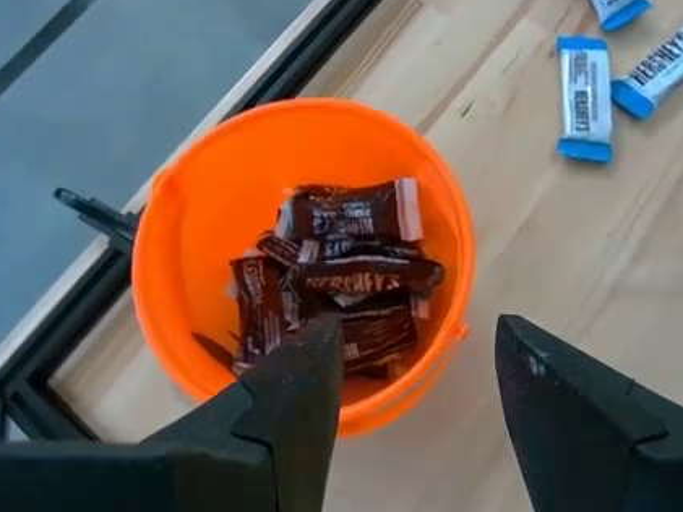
Camera-to-spot at (365, 232) range? I need it in m. Answer: 0.265 metres
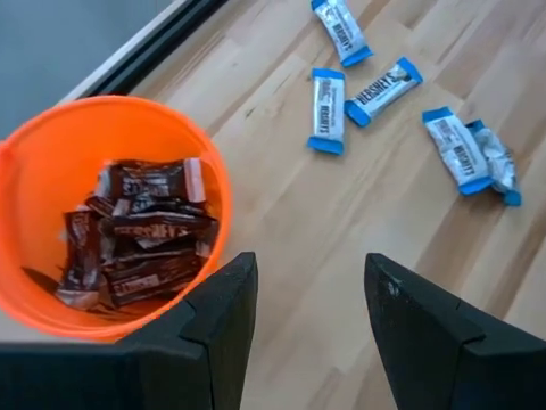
Camera-to-spot at (513, 286) range? I need it in m. Answer: 0.325 metres
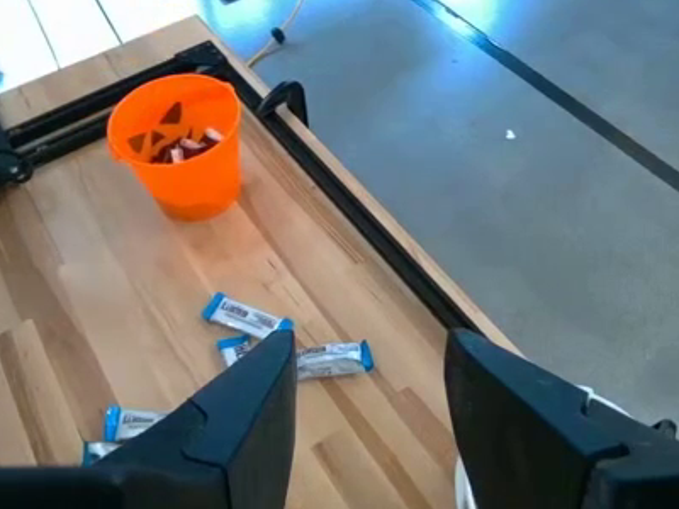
Camera-to-spot at (618, 224) range? I need it in m. Answer: 1.717 metres
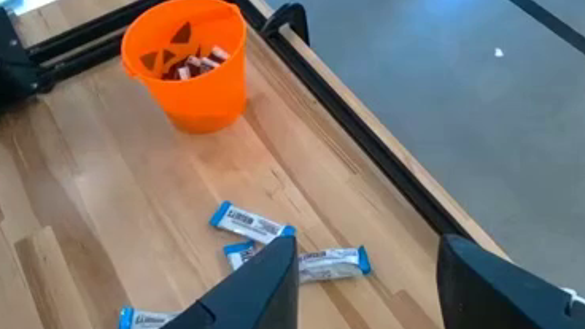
Camera-to-spot at (23, 18) range? I need it in m. Answer: 0.847 metres
